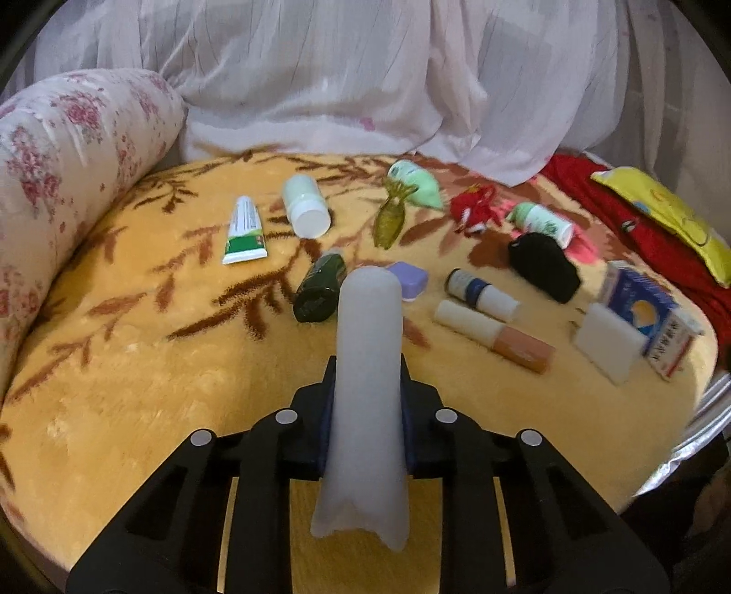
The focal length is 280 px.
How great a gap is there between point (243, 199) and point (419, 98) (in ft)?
1.310

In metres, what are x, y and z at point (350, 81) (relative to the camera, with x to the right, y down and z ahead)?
(-0.032, -0.407, 0.417)

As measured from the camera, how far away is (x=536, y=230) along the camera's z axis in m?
0.306

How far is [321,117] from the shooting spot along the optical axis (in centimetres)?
46.8

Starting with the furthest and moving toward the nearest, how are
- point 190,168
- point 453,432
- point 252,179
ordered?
1. point 190,168
2. point 252,179
3. point 453,432

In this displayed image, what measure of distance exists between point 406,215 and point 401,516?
297mm

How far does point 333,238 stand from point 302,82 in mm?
395

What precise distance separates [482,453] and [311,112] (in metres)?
0.582

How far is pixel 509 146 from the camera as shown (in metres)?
0.488

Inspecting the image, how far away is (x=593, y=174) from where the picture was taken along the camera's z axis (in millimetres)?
445

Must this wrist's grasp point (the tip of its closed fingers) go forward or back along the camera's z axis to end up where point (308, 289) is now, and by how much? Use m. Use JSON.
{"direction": "forward", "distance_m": 0.042}

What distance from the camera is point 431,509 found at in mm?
83

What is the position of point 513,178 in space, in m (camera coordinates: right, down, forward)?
(0.297, -0.240, 0.483)

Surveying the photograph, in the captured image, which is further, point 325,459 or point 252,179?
point 252,179

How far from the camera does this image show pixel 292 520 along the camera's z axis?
7.8 cm

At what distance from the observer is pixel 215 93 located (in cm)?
39.6

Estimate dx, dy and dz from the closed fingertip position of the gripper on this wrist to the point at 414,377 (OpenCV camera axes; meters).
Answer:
(0.024, 0.006, 0.007)

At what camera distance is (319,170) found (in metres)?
0.417

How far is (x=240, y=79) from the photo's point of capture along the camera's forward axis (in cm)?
38.3

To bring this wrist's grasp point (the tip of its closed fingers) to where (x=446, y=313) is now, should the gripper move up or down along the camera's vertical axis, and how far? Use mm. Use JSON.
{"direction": "up", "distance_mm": 24}

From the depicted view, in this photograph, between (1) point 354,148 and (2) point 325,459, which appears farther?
(1) point 354,148

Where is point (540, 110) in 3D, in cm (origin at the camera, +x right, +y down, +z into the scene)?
(37.9, -40.8, 42.8)

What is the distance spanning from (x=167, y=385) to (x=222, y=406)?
3.7 centimetres

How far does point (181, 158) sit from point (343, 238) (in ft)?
1.656

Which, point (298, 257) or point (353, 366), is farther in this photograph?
point (298, 257)

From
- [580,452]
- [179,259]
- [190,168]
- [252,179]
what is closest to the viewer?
[580,452]

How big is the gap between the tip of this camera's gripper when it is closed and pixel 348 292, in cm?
3.9
